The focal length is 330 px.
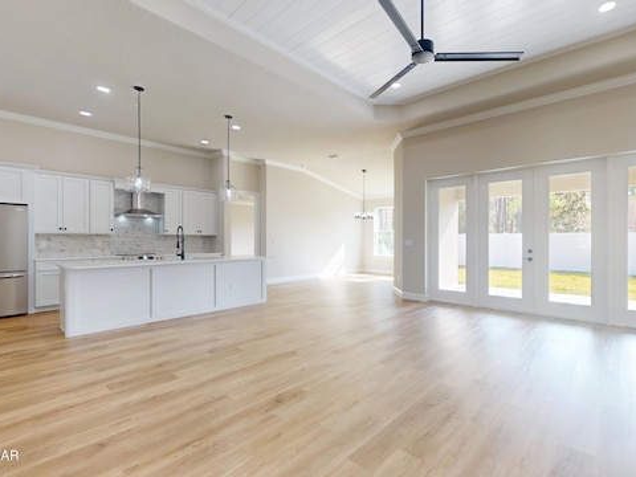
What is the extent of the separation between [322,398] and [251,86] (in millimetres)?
3892

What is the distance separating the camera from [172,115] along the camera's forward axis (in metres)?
5.82

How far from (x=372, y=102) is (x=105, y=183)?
16.8 ft

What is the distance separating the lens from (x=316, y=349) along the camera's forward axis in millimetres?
3597

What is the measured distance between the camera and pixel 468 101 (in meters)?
4.76

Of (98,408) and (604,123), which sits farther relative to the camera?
(604,123)

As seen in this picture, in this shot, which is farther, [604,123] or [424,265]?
[424,265]

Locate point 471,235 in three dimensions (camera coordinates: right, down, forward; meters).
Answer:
(2.63, -0.06, 5.45)

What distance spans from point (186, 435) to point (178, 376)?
0.97 m

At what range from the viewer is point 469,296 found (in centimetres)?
547

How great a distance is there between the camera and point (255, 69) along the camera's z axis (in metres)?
4.08

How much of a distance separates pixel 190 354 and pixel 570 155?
536cm

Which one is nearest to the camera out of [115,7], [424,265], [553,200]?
[115,7]

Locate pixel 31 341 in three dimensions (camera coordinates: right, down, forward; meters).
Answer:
(-3.27, 1.19, 4.25)

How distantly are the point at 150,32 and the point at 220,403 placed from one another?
3.50m

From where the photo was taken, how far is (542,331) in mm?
3901

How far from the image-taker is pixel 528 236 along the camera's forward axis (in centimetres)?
479

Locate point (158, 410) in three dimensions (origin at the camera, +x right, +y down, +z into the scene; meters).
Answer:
(-1.09, 1.19, 2.46)

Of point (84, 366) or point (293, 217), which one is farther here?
point (293, 217)

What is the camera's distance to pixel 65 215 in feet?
20.6

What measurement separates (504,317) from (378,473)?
12.7 ft

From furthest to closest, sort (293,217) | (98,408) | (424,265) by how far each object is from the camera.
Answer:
(293,217) > (424,265) > (98,408)

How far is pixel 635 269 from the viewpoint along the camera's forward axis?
3.88 m
